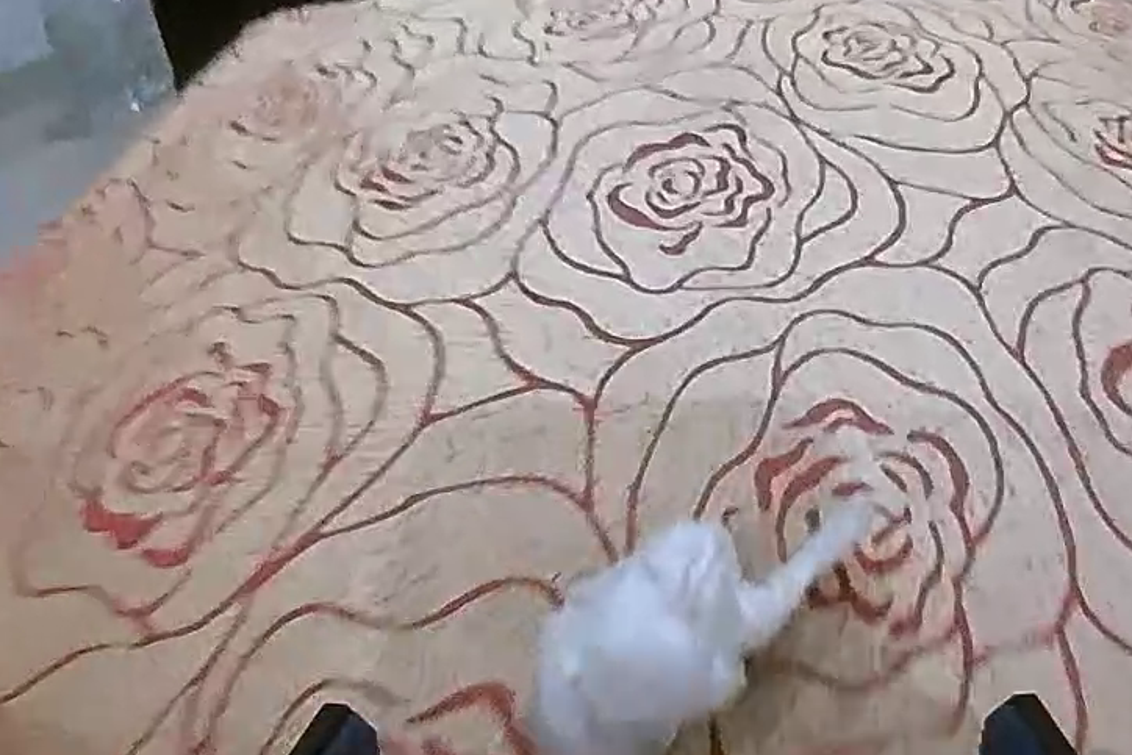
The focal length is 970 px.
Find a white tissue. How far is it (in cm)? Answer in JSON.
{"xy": [649, 647], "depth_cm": 13.8}
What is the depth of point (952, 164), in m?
0.292
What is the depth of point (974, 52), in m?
0.363
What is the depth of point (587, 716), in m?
0.139
